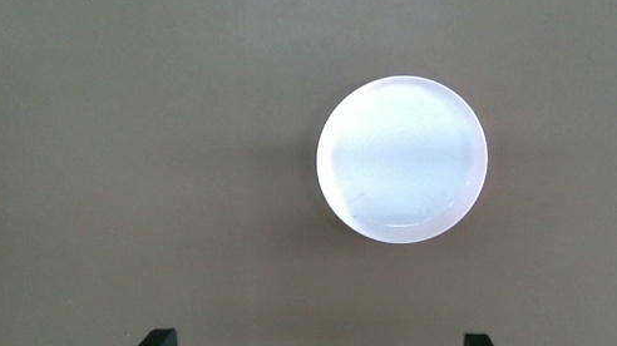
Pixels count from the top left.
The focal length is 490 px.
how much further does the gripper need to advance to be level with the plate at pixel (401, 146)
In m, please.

About 0.382 metres.

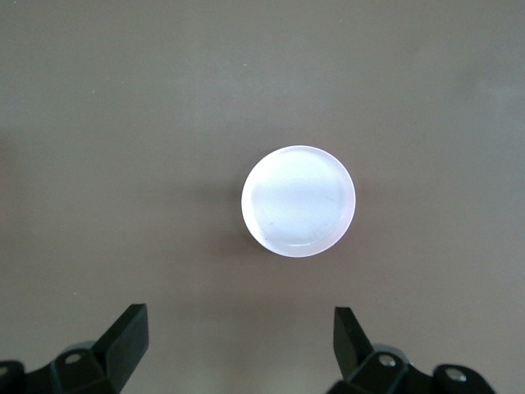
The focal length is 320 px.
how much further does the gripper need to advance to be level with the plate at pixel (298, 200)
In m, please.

About 0.371 metres.

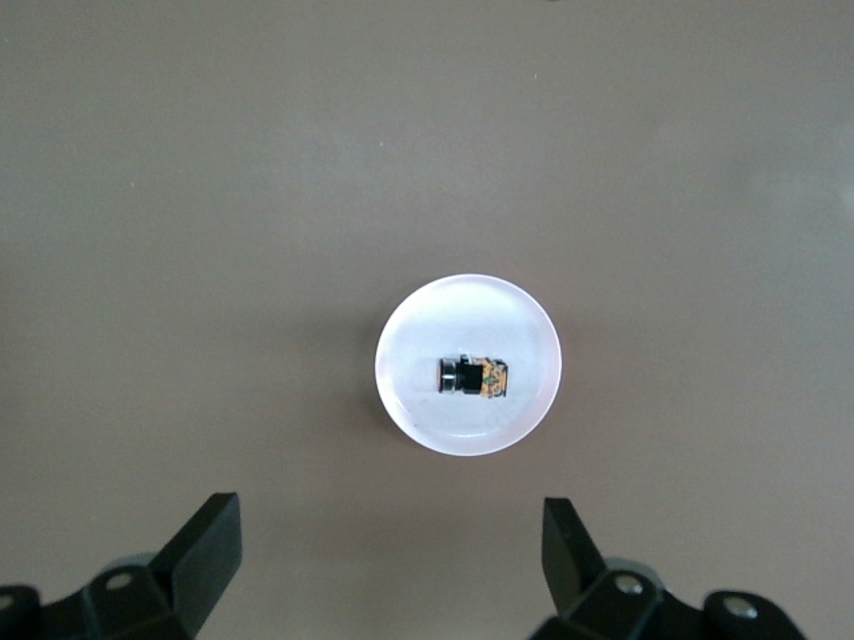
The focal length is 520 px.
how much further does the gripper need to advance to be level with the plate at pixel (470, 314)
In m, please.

About 0.362 metres.

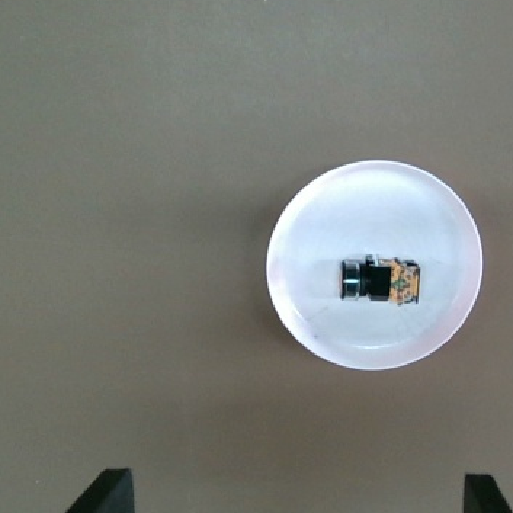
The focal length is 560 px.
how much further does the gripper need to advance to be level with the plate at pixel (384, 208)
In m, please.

About 0.332 metres.

